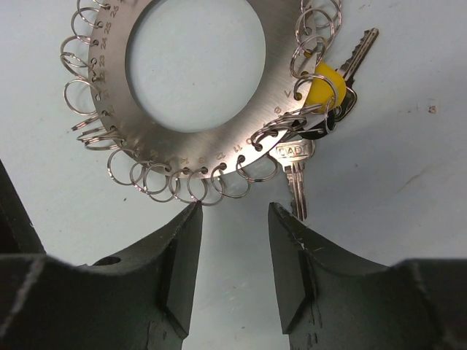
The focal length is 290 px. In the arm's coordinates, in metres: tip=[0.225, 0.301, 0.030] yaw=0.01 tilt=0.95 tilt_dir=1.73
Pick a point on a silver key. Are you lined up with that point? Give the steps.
Silver key: at (290, 153)
Going straight down, the gripper lands at: (241, 207)
Error right in the image ≈ 0.028 m
Error up in the image ≈ 0.031 m
Image right, in the arm's axes = (cos(yaw), sin(yaw)) = (cos(0.01), sin(0.01)) = (1.000, 0.010)
Image up, in the arm's axes = (-sin(yaw), cos(yaw)) = (-0.010, 1.000)
Move = error right × image right + error up × image up = 0.028 × (1.000, 0.010) + 0.031 × (-0.010, 1.000) = (0.028, 0.031) m
Target = tip + move = (0.225, 0.301) + (0.028, 0.031) = (0.253, 0.332) m
Distance to move = √(0.028² + 0.031²) = 0.042 m
Lined up (within 0.02 m)? 0.042 ≥ 0.02, so no
